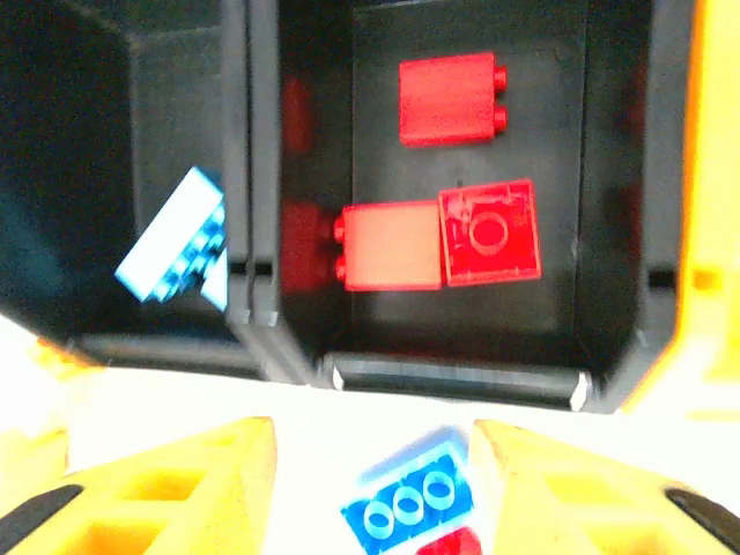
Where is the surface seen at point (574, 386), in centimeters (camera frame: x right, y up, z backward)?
(7.1, -3.8, -15.5)

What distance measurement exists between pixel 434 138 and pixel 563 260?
0.246ft

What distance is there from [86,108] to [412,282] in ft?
0.575

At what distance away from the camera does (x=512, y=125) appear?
191mm

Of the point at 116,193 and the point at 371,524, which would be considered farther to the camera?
the point at 116,193

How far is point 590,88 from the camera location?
17.3 centimetres

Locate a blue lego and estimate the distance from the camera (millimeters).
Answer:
(405, 509), 199 millimeters

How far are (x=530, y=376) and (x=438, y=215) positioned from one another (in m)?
0.067

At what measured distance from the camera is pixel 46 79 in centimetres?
19.5

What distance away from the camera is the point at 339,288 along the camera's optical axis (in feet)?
0.641

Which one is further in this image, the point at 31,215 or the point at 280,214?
the point at 31,215

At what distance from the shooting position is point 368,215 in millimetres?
178

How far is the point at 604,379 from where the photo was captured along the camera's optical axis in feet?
0.478

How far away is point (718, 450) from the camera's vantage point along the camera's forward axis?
0.607 feet

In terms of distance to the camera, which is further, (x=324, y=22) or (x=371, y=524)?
(x=371, y=524)

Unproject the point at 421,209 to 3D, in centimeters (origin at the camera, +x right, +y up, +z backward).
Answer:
(2.0, 2.6, -17.3)

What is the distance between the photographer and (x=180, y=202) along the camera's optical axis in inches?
7.81

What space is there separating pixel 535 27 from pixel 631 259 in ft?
0.383
